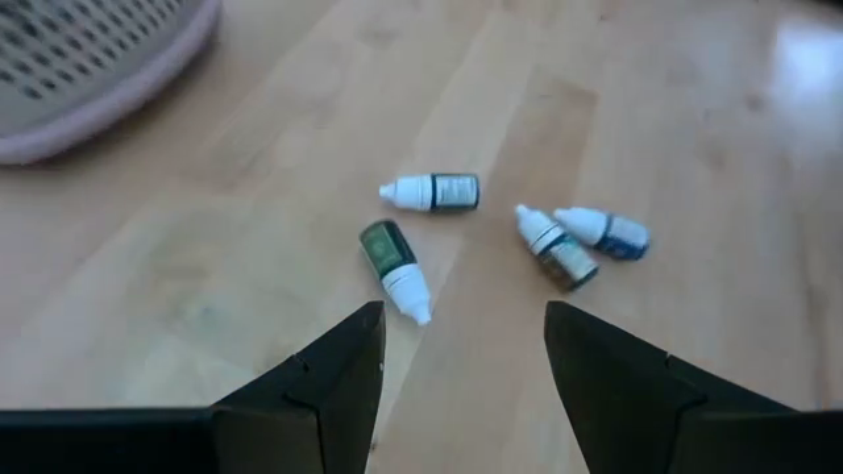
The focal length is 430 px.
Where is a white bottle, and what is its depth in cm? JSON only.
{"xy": [603, 231], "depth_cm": 21.3}
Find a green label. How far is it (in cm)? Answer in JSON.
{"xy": [378, 245], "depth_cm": 18.7}
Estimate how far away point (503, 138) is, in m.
0.253
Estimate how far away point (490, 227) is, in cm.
22.0
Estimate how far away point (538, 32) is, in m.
0.314
